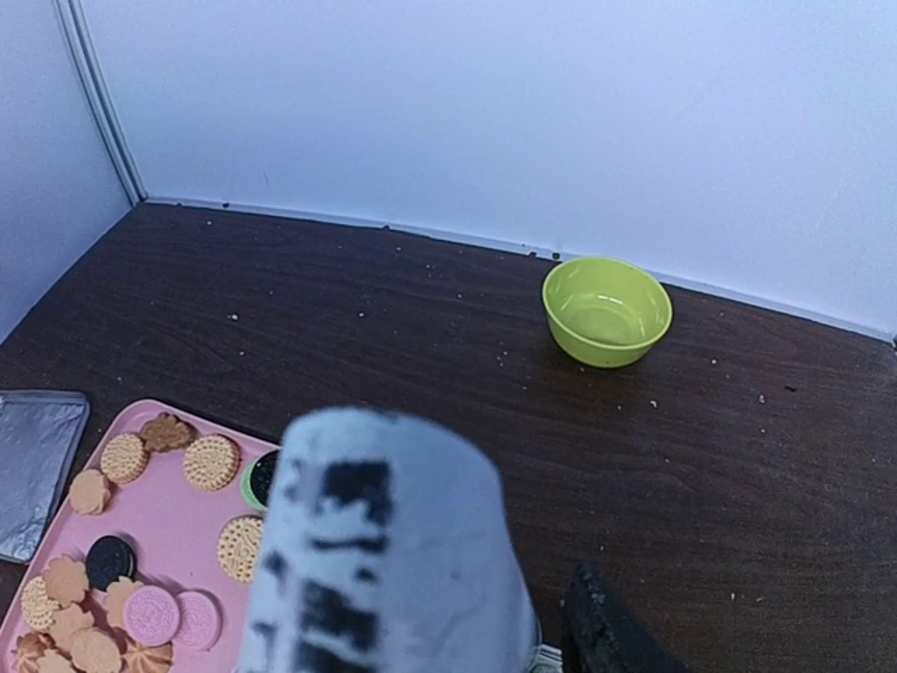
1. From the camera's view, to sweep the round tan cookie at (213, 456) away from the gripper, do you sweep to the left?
yes
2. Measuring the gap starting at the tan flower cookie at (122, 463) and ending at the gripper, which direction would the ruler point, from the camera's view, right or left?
right
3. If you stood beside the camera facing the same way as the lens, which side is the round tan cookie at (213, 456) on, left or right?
left
